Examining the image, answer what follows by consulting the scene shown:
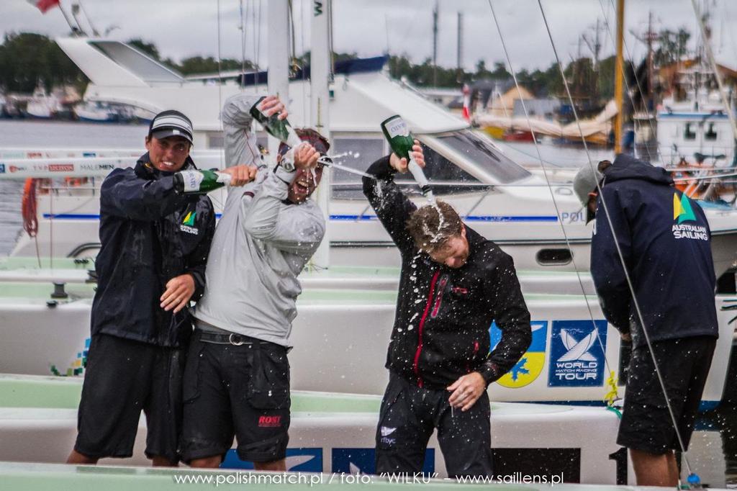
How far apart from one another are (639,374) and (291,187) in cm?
164

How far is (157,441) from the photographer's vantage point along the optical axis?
22.4 ft

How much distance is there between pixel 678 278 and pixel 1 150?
252 inches

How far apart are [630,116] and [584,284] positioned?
93.9ft

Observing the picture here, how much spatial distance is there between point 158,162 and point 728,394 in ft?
25.4

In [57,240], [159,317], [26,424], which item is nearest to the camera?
[159,317]

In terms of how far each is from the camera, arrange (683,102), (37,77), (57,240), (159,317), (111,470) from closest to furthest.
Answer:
1. (111,470)
2. (159,317)
3. (57,240)
4. (37,77)
5. (683,102)

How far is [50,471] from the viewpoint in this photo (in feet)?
16.0

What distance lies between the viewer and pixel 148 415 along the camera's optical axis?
22.6ft

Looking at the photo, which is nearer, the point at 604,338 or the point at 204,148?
the point at 604,338

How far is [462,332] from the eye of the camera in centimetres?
668

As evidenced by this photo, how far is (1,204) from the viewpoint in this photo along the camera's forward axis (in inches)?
1631

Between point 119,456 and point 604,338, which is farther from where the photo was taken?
point 604,338

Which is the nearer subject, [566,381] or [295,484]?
[295,484]

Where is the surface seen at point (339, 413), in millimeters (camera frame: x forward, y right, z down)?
(8891, -145, 833)

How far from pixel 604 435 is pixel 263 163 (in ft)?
8.39

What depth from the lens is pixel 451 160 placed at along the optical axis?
1816cm

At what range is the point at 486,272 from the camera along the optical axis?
665 cm

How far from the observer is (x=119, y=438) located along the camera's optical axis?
6719 millimetres

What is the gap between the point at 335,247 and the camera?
705 inches

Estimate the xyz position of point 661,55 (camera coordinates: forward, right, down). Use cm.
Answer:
(3612, 589, -383)

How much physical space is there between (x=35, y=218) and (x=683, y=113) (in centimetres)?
4147

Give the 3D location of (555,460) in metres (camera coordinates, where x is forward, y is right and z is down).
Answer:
(8.93, 0.93, 1.07)
